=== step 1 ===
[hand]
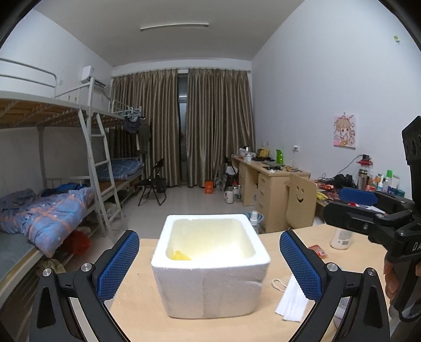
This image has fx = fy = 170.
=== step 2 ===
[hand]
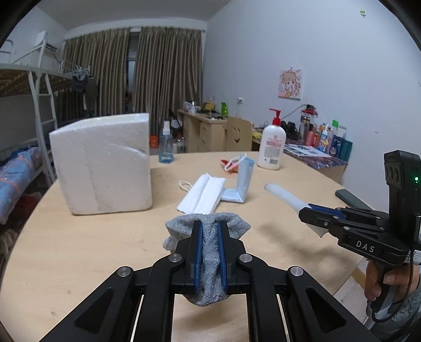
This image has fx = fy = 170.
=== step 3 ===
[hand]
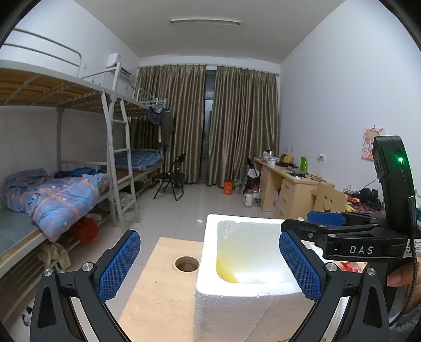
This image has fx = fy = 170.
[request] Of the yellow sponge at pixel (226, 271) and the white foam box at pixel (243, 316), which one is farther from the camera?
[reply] The yellow sponge
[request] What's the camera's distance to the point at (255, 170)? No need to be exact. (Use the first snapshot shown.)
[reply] 2.5 metres
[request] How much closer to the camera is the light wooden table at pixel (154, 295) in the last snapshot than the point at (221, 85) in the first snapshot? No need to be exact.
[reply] 3.1 metres
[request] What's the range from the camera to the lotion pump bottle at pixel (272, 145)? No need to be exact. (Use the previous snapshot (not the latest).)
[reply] 0.5 metres
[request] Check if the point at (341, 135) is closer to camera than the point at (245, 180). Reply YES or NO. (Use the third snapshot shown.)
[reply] YES
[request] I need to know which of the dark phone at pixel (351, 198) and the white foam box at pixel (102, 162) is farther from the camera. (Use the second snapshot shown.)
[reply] The dark phone
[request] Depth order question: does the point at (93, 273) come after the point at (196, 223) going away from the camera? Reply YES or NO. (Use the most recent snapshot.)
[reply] NO
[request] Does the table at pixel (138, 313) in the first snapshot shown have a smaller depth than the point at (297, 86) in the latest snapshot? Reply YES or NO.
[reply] YES
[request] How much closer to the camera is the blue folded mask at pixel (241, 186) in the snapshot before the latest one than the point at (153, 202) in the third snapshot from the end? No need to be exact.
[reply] 2.4 metres
